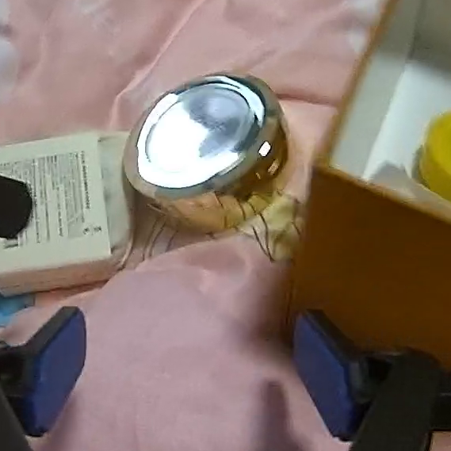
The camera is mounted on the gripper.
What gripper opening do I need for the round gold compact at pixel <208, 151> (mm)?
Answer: 71
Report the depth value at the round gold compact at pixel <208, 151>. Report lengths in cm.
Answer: 25.3
